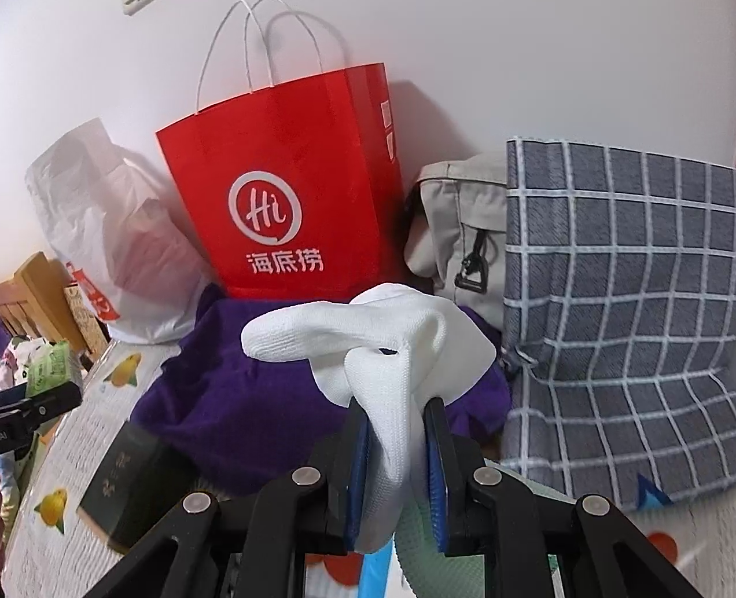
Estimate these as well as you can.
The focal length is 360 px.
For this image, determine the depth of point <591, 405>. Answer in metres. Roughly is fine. 0.26 m
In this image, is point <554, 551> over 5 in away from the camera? no
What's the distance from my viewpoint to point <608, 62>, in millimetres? 263 mm
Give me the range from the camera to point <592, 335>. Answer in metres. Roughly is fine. 0.26 m
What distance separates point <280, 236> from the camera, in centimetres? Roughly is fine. 36 cm
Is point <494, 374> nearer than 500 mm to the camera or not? yes
